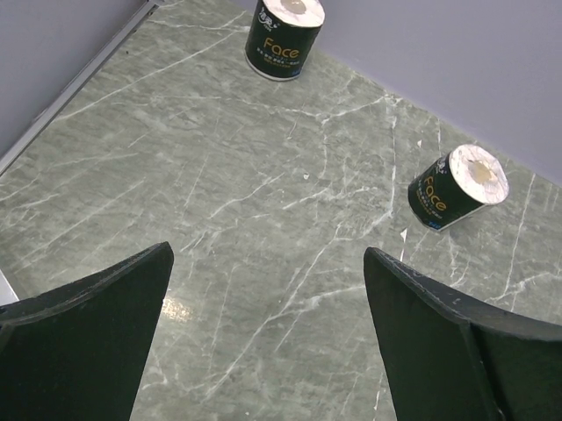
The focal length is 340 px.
Input: The point at (205, 146) is less than 80 cm from camera, true?
A. No
B. Yes
Output: B
Input: Please tell me whether the point at (303, 228) or the point at (546, 173) is farther from the camera.
A. the point at (546, 173)
B. the point at (303, 228)
Output: A
Input: The black rolls at (284, 35) — depth?
A. 14 cm
B. 26 cm
C. 49 cm
D. 8 cm
Output: C
Input: Depth of the point at (488, 124) minus depth of the point at (474, 394)?
A. 122 cm
B. 29 cm
C. 14 cm
D. 59 cm
Output: D
Input: Depth check: is the point at (417, 53) in front of the point at (458, 314) from the camera's point of view?
A. Yes
B. No
Output: B
Input: How far is it from the point at (546, 173) over to the black rolls at (284, 35)?
A. 207 cm
B. 113 cm
C. 61 cm
D. 33 cm
Output: C
